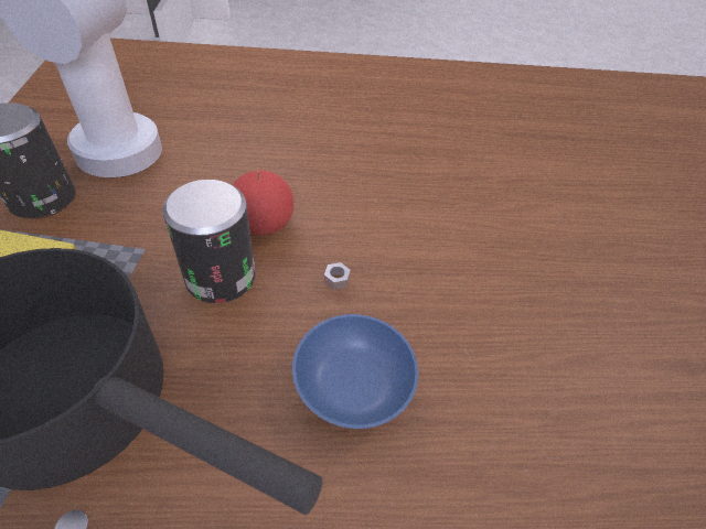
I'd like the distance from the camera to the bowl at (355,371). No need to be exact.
Depth: 44 cm.
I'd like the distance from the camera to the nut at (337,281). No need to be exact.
Depth: 50 cm.
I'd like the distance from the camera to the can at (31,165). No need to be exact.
Depth: 50 cm.
